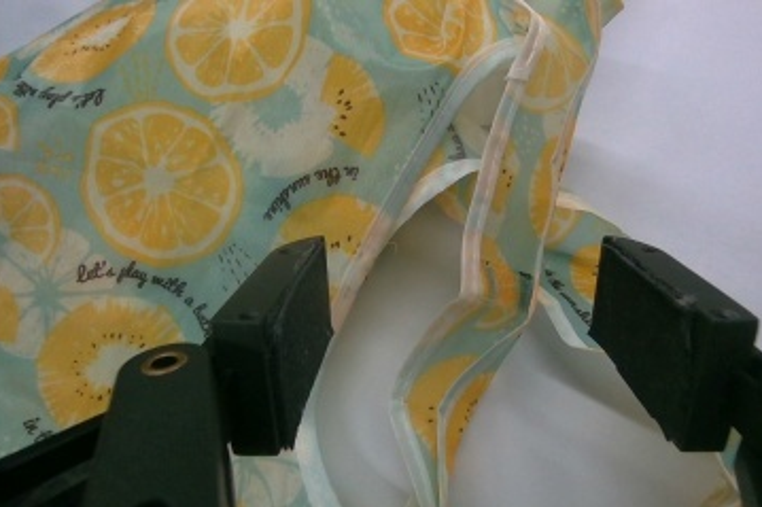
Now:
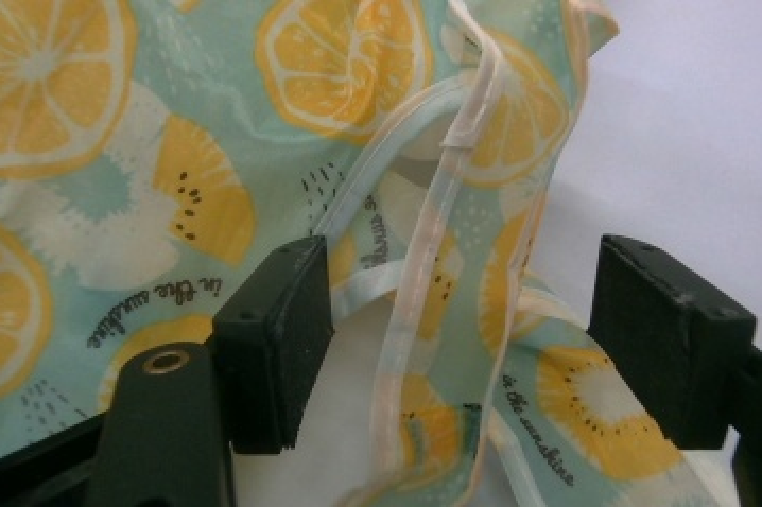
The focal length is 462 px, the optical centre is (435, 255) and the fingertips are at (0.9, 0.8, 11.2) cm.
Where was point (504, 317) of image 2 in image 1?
[546, 210]
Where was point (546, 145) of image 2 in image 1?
[574, 87]
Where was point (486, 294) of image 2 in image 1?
[534, 191]
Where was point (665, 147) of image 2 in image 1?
[663, 111]
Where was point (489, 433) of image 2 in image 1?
[538, 298]
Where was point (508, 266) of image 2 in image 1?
[548, 172]
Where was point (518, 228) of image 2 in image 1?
[555, 145]
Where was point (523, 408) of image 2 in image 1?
[561, 287]
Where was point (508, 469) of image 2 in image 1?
[553, 319]
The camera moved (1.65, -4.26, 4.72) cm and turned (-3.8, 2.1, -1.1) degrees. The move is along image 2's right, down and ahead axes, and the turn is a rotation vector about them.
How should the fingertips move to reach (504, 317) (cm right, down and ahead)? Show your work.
Match in image 1: (546, 210)
Lens distortion: small
With the camera's turn undone = (546, 210) rotated by (3.8, -2.1, 1.1) degrees = (530, 181)
Shift in y = 181 − 317 = -136 px
Pixels from centre = 181 − 255 = -74 px
Depth = (focal length × move down − pixels from centre × move ahead) ÷ shift = (462 × (-4.26) − (-74) × 4.72) ÷ (-136) = (-1968.12 − (-349.28)) ÷ (-136) = -1618.84 ÷ (-136) = 11.9 cm
Right of the camera = (x − centre x) × depth ÷ focal length = (504 − 435) × 11.9 ÷ 462 = 1.8 cm
Down from the camera = (y − centre y) × depth ÷ focal length = (317 − 255) × 11.9 ÷ 462 = 1.6 cm
Offset = (right, down, depth) − fingertips = (1.8, 1.6, 11.9) − (0.9, 0.8, 11.2) = (0.9, 0.8, 0.7) cm
Would the fingertips close on that exact spot? yes
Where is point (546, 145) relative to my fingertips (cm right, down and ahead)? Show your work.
Match in image 1: (574, 87)
Lens distortion: small
With the camera's turn undone = (574, 87) rotated by (3.8, -2.1, 1.1) degrees = (563, 56)
Shift in y = 56 − 145 = -89 px
Pixels from centre = 56 − 255 = -199 px
Depth = (focal length × move down − pixels from centre × move ahead) ÷ shift = (462 × (-4.26) − (-199) × 4.72) ÷ (-89) = (-1968.12 − (-939.28)) ÷ (-89) = -1028.84 ÷ (-89) = 11.6 cm
Right of the camera = (x − centre x) × depth ÷ focal length = (546 − 435) × 11.6 ÷ 462 = 2.8 cm
Down from the camera = (y − centre y) × depth ÷ focal length = (145 − 255) × 11.6 ÷ 462 = -2.8 cm
Offset = (right, down, depth) − fingertips = (2.8, -2.8, 11.6) − (0.9, 0.8, 11.2) = (1.9, -3.6, 0.4) cm
Would the fingertips close on that exact spot? no
